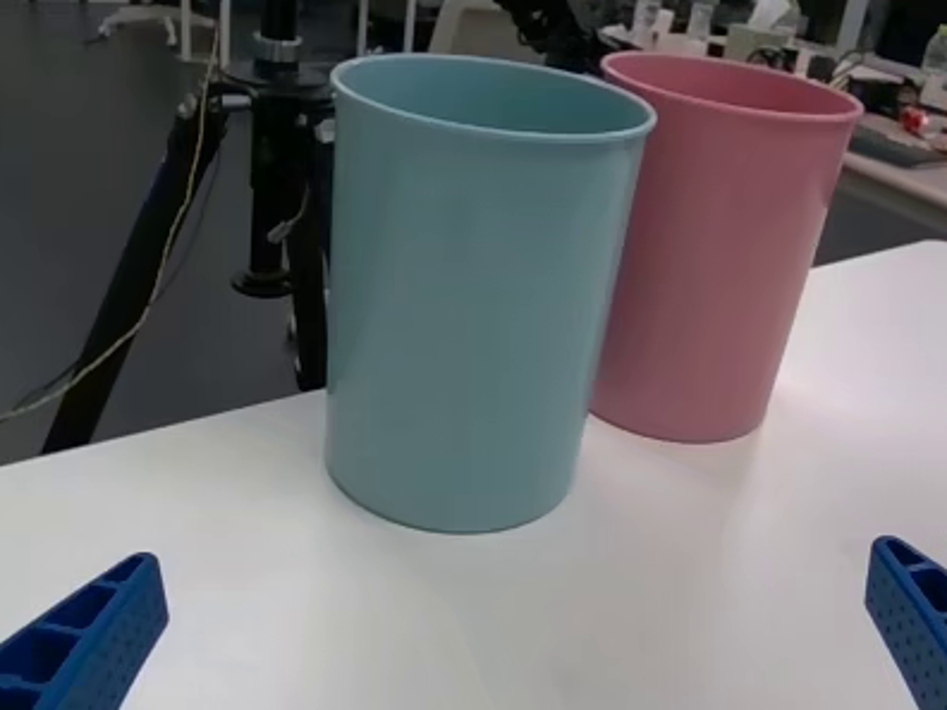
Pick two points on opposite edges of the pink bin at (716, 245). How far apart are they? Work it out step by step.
Actual size ≈ 26.5 cm
Edge pixels: (719, 440), (732, 60)
Apparent size = sqrt((732 - 719)^2 + (440 - 60)^2) = 380 px
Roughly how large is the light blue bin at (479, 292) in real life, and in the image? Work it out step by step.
Actual size ≈ 26.6 cm
Edge pixels: (483, 532), (494, 61)
Apparent size = sqrt((494 - 483)^2 + (532 - 61)^2) = 471 px
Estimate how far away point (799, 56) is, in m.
2.677
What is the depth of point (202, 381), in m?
2.229
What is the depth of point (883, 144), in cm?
188.0
